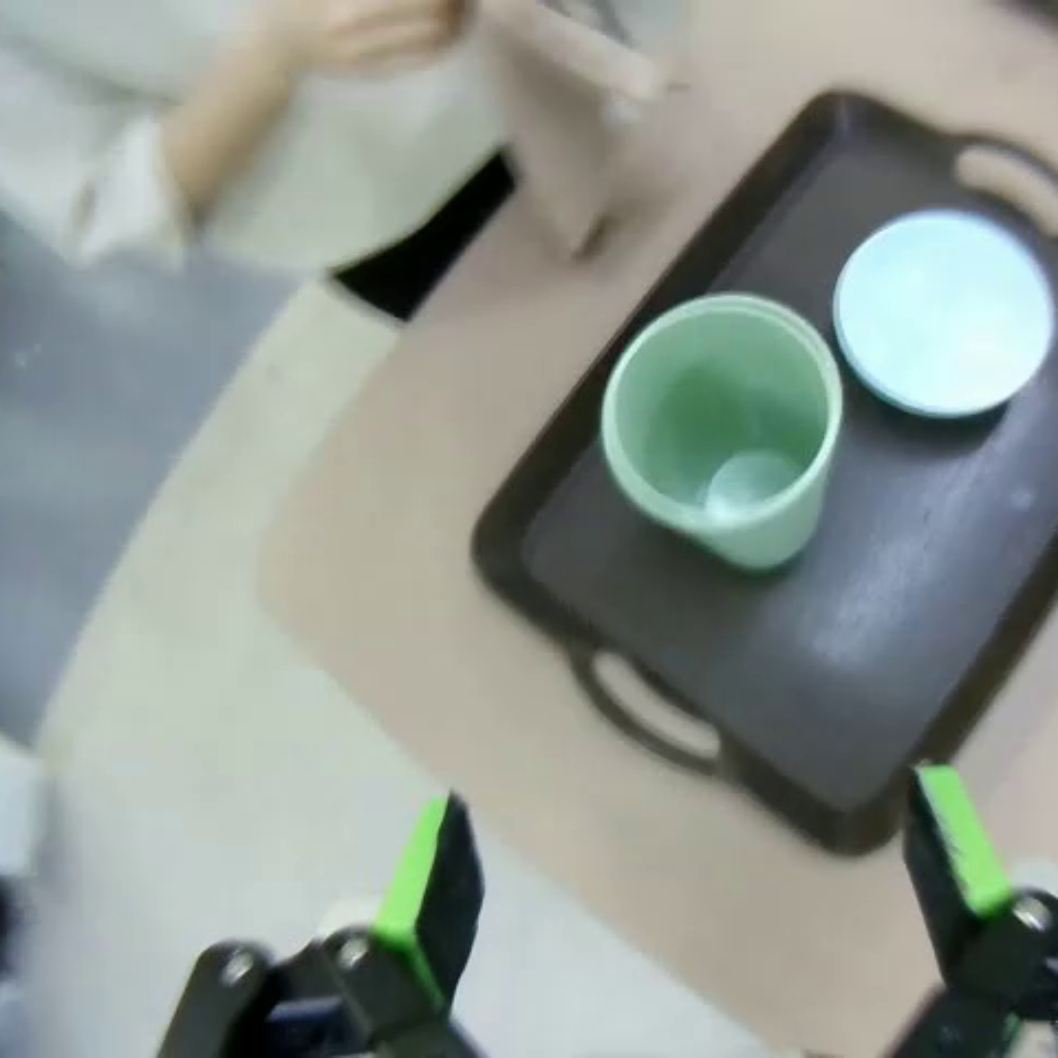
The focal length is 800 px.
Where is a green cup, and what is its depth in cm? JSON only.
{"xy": [724, 430], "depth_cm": 40.5}
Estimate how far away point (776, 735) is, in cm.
41.7
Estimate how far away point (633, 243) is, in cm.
49.8
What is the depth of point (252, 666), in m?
1.526
